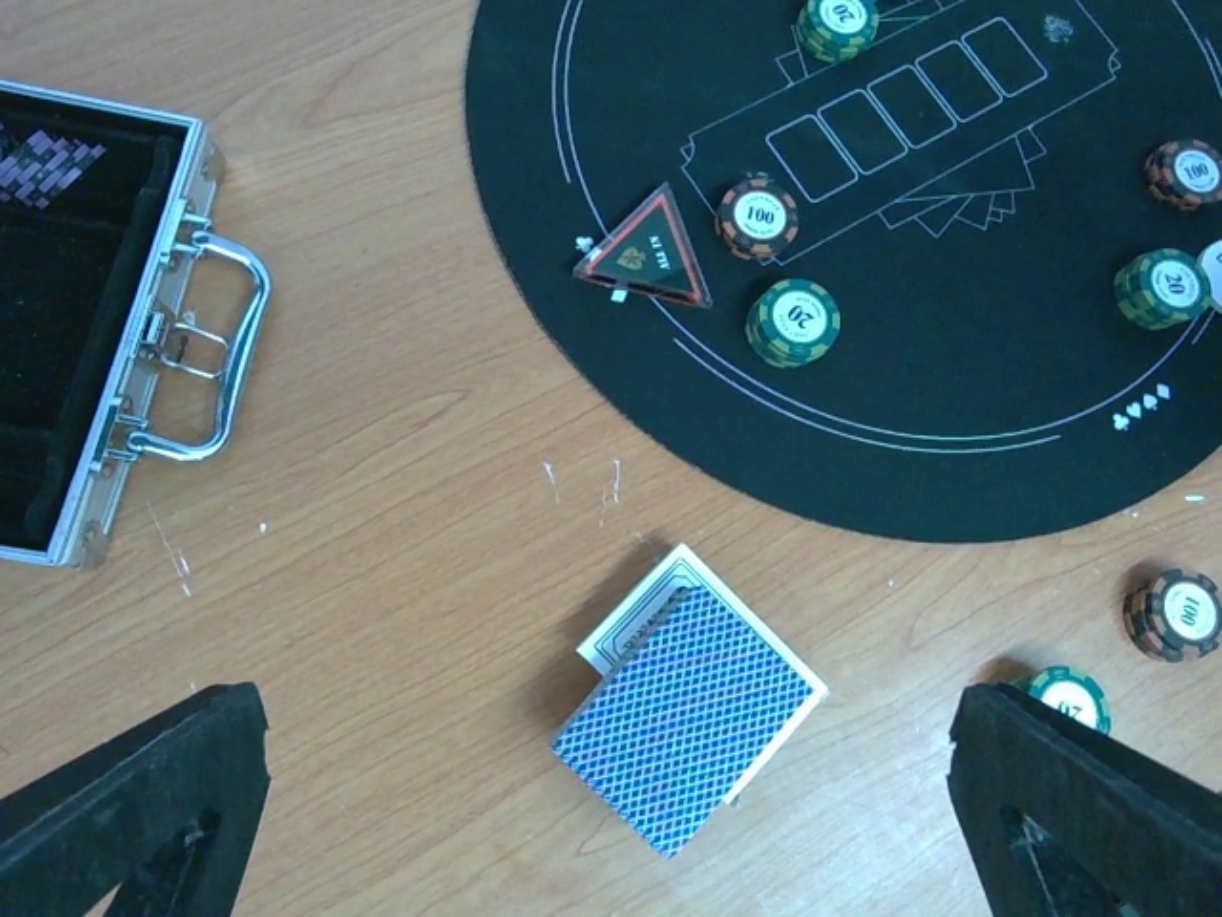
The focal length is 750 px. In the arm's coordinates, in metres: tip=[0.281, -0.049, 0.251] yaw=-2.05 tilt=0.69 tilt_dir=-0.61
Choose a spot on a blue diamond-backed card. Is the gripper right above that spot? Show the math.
Blue diamond-backed card: at (669, 740)
Going straight down, the gripper lands at: (553, 676)
Offset right in the picture: about 0.044 m
Offset up in the picture: about -0.023 m
Picture right, in the arm's axes = (cos(yaw), sin(yaw)) = (cos(-2.05), sin(-2.05)) = (-0.461, -0.887)
Picture up, in the arm's axes = (-sin(yaw), cos(yaw)) = (0.887, -0.461)
Move = offset right * picture right + offset up * picture up = 0.044 * (-0.461, -0.887) + (-0.023) * (0.887, -0.461) = (-0.041, -0.028) m
Target = tip + move = (0.281, -0.049) + (-0.041, -0.028) = (0.240, -0.077) m
Length of the move = sqrt((-0.041)^2 + (-0.028)^2) = 0.050 m
Lined up (within 0.02 m)? 0.050 >= 0.02, so no
